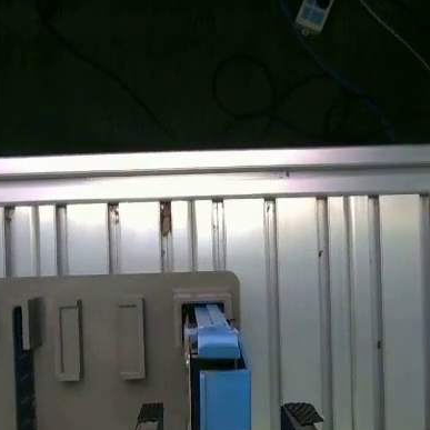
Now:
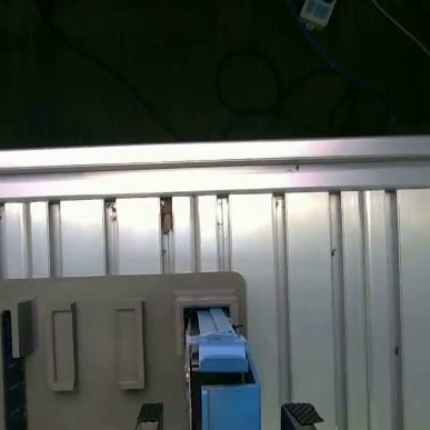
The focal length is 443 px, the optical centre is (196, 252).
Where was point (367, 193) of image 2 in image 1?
[352, 199]
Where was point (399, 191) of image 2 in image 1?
[381, 197]
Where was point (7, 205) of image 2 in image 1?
[17, 208]
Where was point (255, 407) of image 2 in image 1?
[244, 387]
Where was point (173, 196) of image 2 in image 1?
[172, 200]
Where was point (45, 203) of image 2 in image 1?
[52, 207]
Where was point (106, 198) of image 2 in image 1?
[109, 202]
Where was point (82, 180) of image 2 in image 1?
[87, 185]
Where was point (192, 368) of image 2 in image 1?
[192, 355]
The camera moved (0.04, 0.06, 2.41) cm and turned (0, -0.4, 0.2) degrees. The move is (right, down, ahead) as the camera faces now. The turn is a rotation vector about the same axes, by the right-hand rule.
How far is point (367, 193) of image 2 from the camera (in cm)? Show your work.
Same point in image 1: (352, 199)
Lens distortion: small
Without the rotation = (352, 199) rotated by (0, 0.4, -0.2) degrees = (355, 198)
Parallax in x = 355 - 367 = -12 px
Pixels from centre = 355 - 196 = 159 px
Depth = (focal length × move right - pixels from centre × move ahead) / parallax = (443 × 0.04 - 159 × 2.41) / (-12) = (17.72 - 383.19) / (-12) = -365.47 / (-12) = 30.5 cm
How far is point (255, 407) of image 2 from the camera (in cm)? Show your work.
Same point in image 1: (244, 387)
Lens distortion: small
Without the rotation = (244, 387) rotated by (0, 0.4, -0.2) degrees = (248, 387)
Parallax in y = 387 - 407 = -20 px
Pixels from centre = 387 - 252 = 135 px
Depth = (focal length × move down - pixels from centre × move ahead) / parallax = (443 × 0.06 - 135 × 2.41) / (-20) = (26.58 - 325.35) / (-20) = -298.77 / (-20) = 14.9 cm
